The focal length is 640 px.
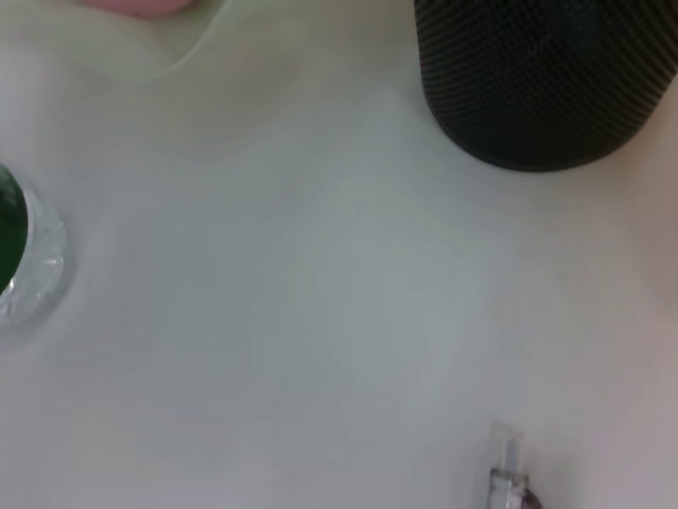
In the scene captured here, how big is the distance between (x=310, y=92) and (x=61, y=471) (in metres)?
0.155

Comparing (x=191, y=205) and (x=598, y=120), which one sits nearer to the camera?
(x=598, y=120)

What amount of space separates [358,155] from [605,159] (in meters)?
0.081

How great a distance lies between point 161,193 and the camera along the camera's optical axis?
0.235m

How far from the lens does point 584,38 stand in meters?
0.143

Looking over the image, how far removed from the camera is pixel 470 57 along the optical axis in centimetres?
16.6

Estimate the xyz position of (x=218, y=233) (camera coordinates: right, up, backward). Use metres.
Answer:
(-0.045, 0.008, -0.227)

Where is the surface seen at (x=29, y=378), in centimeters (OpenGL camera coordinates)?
(-11.0, -4.2, -22.5)

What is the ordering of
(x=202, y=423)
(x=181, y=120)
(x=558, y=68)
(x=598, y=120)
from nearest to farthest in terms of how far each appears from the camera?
(x=558, y=68) < (x=598, y=120) < (x=202, y=423) < (x=181, y=120)

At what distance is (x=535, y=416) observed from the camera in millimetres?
193

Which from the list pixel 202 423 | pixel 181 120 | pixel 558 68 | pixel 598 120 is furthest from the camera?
pixel 181 120

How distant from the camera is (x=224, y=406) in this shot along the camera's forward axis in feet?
0.690

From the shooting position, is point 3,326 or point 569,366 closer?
point 569,366

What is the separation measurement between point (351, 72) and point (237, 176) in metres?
0.056

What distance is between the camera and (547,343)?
19.7 centimetres

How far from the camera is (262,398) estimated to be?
0.209 metres

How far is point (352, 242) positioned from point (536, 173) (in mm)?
65

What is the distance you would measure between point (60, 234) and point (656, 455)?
204 mm

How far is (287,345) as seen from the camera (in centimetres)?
21.2

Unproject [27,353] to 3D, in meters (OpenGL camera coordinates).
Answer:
(-0.112, -0.034, -0.228)

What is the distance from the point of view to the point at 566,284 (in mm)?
201

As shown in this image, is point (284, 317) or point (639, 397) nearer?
point (639, 397)

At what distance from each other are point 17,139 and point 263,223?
0.355ft
